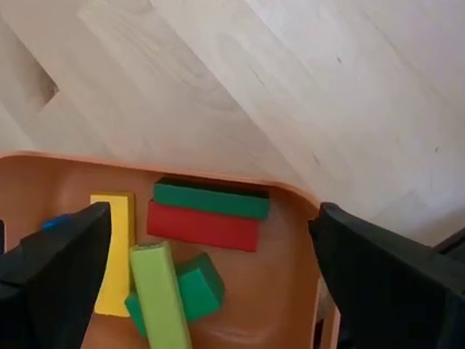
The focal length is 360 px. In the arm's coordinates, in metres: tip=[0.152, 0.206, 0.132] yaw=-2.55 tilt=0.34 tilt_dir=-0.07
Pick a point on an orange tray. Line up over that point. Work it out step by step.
Orange tray: pixel (26, 188)
Where the gripper would land: (254, 150)
Error right in the picture ≈ -0.147 m
Error up in the picture ≈ -0.025 m
Picture right, in the arm's axes = (cos(yaw), sin(yaw)) = (cos(-2.55), sin(-2.55)) = (-0.830, -0.558)
Picture up, in the arm's axes = (-sin(yaw), cos(yaw)) = (0.558, -0.830)
Move = error right × picture right + error up × picture up = -0.147 × (-0.830, -0.558) + (-0.025) × (0.558, -0.830) = (0.108, 0.103) m
Goal = tip + move = (0.152, 0.206) + (0.108, 0.103) = (0.260, 0.309) m
Length of the move = √(0.108² + 0.103²) = 0.149 m
Lined up before moving (within 0.02 m)? 0.149 ≥ 0.02, so no
